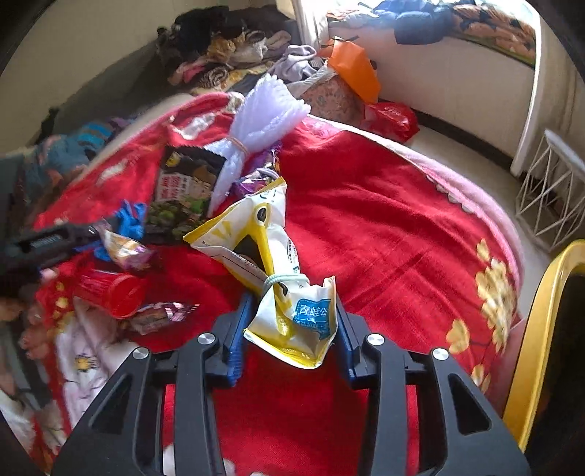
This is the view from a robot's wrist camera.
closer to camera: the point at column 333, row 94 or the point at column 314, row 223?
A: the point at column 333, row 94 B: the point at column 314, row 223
B

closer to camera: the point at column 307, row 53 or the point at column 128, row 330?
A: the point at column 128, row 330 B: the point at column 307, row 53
A

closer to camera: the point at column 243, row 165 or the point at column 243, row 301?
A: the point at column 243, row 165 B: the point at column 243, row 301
B

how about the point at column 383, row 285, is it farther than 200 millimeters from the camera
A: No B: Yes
A

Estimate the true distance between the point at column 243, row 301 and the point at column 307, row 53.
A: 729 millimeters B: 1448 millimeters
B

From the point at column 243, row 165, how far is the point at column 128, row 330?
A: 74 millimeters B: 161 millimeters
B

